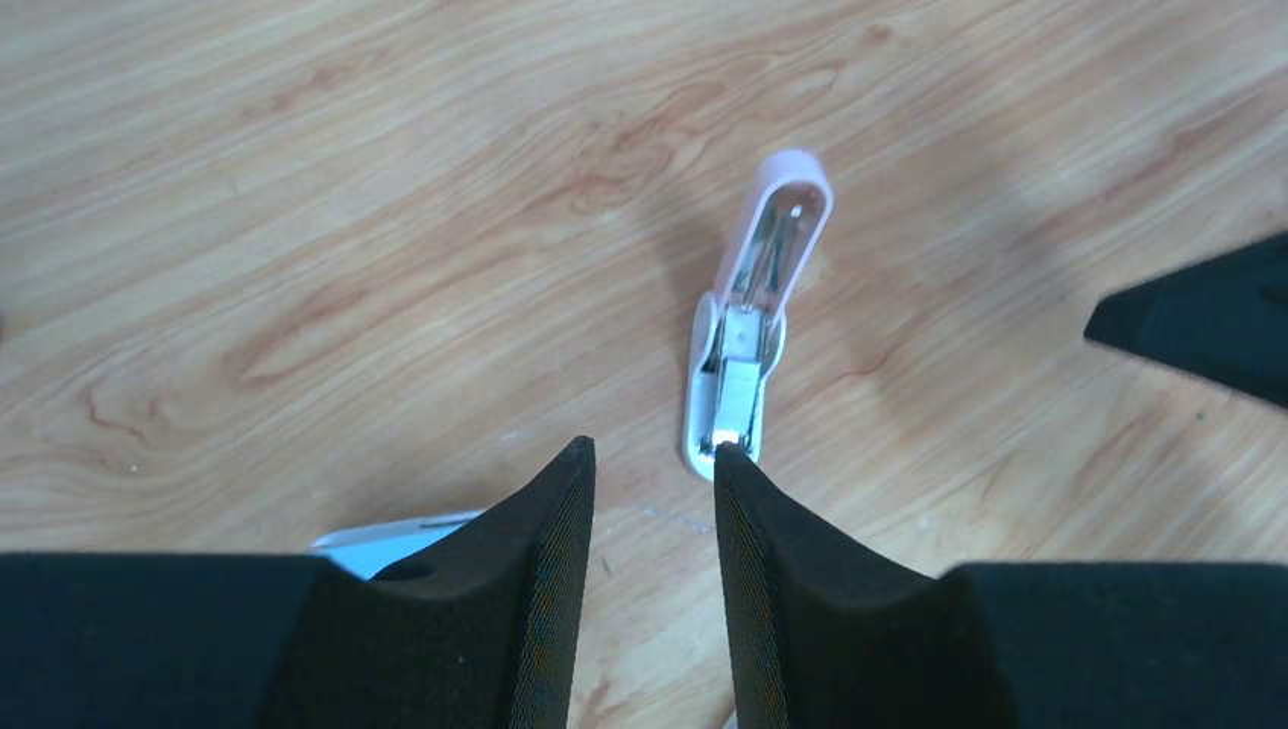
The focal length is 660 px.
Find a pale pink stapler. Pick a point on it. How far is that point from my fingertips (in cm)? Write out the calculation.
Where the fingertips would meet: pixel (652, 453), depth ≈ 14.9 cm
Pale pink stapler: pixel (740, 319), depth ≈ 22.6 cm
Forward = object depth - fingertip depth = 22.6 - 14.9 = 7.7 cm
Right of the fingertips ≈ 3.0 cm
Down from the fingertips ≈ -3.6 cm
Distance = √(forward² + right² + down²) = √(7.7² + 3.0² + (-3.6)²) = 9.0 cm
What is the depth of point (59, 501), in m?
0.198
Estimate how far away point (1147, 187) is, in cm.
30.2
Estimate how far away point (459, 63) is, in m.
0.245
